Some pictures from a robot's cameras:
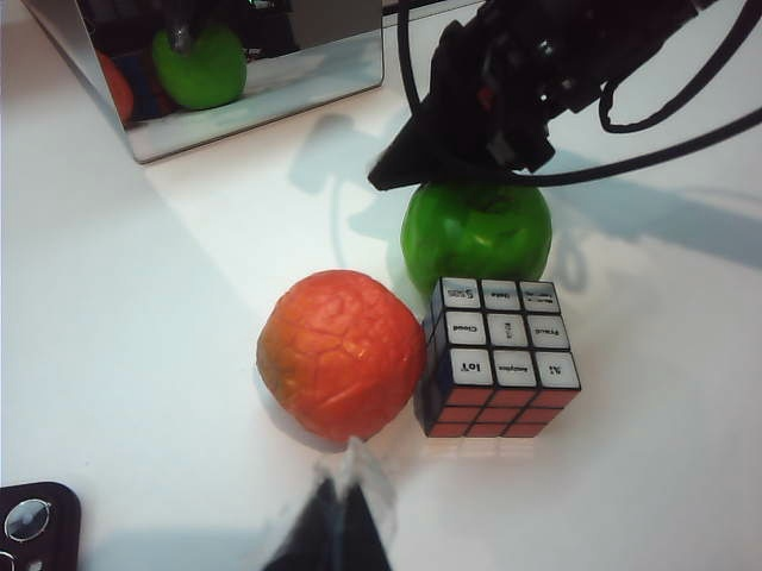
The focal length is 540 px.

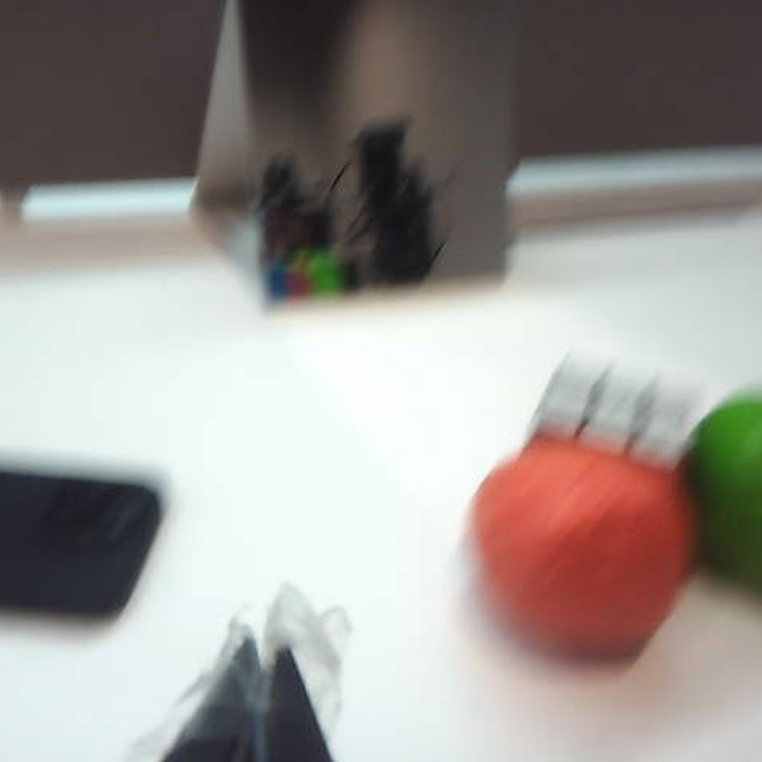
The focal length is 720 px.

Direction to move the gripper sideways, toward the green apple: right.
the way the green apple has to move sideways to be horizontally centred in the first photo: right.
